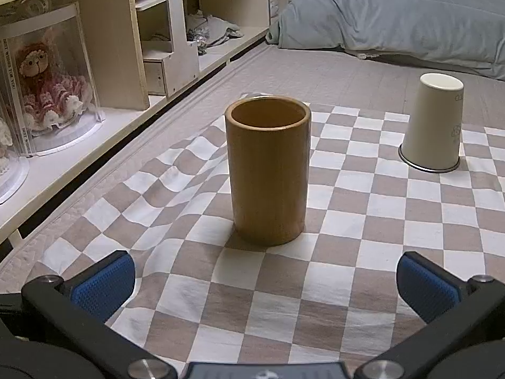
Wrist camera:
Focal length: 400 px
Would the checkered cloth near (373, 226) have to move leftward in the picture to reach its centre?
Yes
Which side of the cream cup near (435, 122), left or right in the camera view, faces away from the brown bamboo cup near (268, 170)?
Right
